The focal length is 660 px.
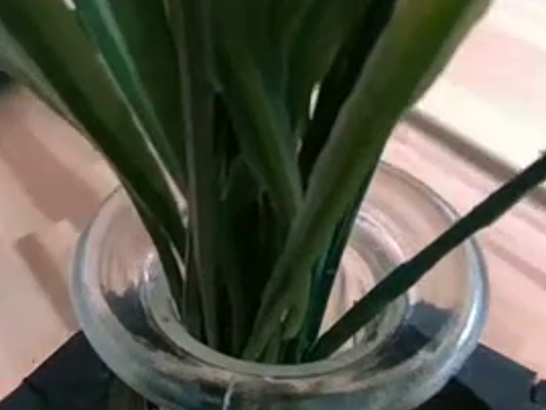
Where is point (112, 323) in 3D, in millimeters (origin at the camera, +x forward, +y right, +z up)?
(78, -19, -14)

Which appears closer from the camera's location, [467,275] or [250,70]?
[250,70]

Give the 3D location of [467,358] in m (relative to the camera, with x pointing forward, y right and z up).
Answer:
(0.083, 0.024, -0.019)

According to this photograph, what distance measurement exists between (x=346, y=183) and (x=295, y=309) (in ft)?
0.065

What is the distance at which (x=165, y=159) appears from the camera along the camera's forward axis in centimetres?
7.0

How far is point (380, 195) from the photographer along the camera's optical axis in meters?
0.094

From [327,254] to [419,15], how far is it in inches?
1.25

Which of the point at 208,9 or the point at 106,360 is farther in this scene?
the point at 106,360

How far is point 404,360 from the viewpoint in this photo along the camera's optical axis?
0.261ft

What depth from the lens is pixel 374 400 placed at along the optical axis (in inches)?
2.93

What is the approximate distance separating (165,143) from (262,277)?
2.0 cm

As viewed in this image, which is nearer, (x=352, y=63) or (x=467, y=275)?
(x=352, y=63)

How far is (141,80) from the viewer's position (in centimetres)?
6.4

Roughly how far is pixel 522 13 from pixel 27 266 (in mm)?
360

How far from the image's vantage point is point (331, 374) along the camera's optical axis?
0.243 ft

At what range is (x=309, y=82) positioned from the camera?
6.5cm

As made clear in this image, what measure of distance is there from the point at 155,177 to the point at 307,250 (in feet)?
0.060

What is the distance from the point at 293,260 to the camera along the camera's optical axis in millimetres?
73

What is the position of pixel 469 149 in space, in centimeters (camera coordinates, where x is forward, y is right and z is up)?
(31.2, 8.9, 2.6)

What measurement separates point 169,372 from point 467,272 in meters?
0.039

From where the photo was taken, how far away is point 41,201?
0.499 m
